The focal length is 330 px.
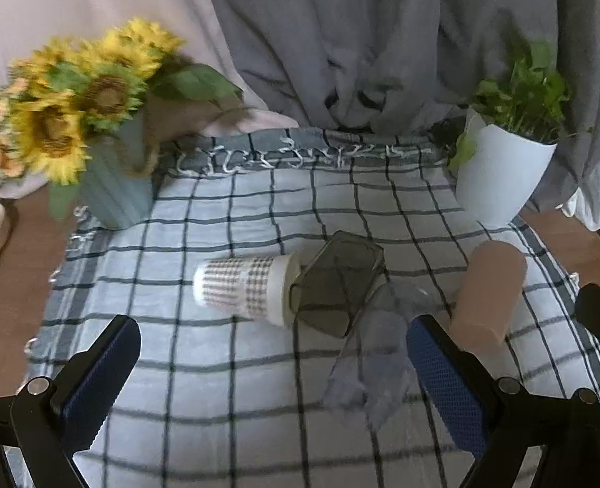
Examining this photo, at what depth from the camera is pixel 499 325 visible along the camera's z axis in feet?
0.86

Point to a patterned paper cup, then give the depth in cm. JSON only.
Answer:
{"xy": [245, 292], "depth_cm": 28.7}

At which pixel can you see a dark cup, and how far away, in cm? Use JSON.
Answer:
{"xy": [338, 284], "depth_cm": 34.1}

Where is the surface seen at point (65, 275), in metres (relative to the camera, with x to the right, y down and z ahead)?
(-0.310, 0.047, 0.351)

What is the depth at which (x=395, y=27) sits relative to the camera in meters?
0.35

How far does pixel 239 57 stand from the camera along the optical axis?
18.55 inches

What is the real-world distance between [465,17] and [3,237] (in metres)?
0.85

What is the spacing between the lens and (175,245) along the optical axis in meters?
0.40

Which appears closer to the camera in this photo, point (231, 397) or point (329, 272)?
point (231, 397)

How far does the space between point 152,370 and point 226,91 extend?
0.35 meters

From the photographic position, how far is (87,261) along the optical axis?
369mm

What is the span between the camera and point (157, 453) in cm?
22.3

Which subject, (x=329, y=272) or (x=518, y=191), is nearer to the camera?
(x=329, y=272)

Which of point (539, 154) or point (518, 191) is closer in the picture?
point (539, 154)

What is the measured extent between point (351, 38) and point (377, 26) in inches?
1.72

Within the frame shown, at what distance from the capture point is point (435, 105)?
20.36 inches

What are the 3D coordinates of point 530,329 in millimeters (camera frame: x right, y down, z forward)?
(277, 105, 307)

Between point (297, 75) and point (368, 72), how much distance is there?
0.11 metres

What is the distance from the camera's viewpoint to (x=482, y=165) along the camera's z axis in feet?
1.24
